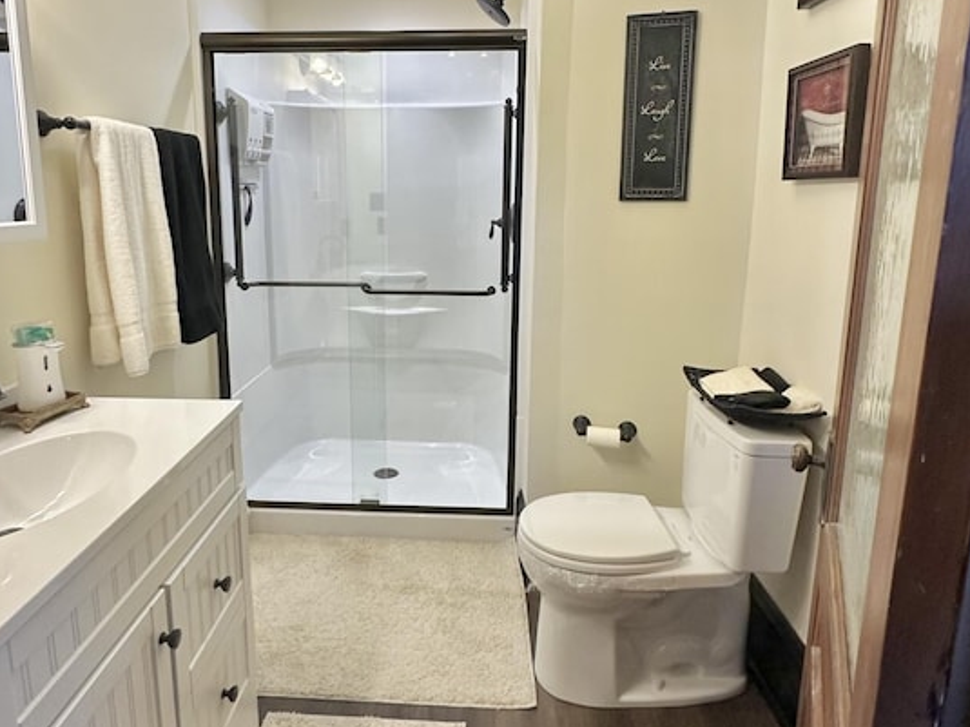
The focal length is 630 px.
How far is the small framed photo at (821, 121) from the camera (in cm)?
149.6
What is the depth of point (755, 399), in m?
1.538
